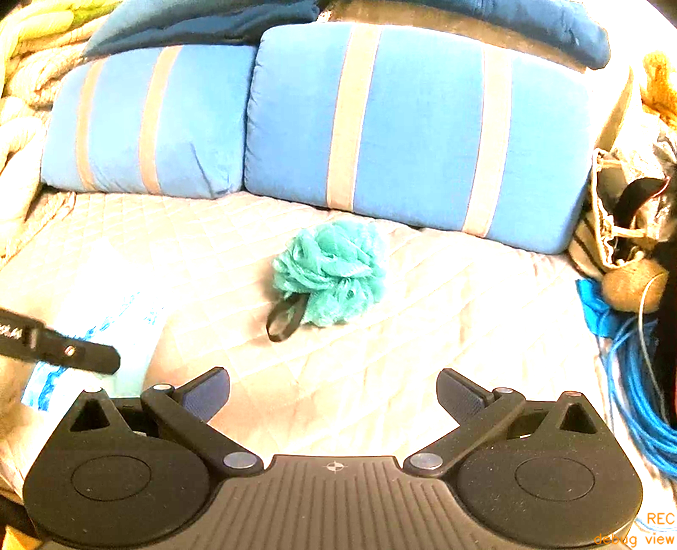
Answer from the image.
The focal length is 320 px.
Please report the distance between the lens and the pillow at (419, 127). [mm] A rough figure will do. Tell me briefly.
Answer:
Maybe 386 mm.
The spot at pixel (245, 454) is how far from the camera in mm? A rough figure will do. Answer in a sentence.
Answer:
Its depth is about 62 mm.
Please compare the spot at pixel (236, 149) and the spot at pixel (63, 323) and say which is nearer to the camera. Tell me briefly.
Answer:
Should be the spot at pixel (63, 323).
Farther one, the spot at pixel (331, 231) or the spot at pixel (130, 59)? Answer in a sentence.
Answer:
That would be the spot at pixel (130, 59).
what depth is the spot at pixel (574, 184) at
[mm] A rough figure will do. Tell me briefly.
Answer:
Somewhere near 357 mm.
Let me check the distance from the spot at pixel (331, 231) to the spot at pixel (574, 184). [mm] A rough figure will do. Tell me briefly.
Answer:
Somewhere around 384 mm.
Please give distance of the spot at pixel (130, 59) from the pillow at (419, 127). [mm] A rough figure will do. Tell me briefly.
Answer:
Just about 574 mm.
